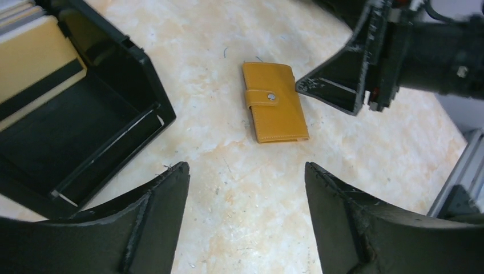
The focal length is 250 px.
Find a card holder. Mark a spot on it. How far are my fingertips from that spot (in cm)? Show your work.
Where the fingertips would meet: pixel (246, 169), depth ≈ 14.9 cm
Card holder: pixel (273, 102), depth ≈ 29.9 cm
Forward = object depth − fingertip depth = 29.9 − 14.9 = 15.0 cm
Right of the fingertips ≈ 3.3 cm
Down from the fingertips ≈ -6.1 cm
Total distance = √(forward² + right² + down²) = √(15.0² + 3.3² + (-6.1)²) = 16.5 cm
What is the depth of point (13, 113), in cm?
19.9
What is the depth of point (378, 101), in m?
0.227
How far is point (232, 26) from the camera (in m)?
0.336
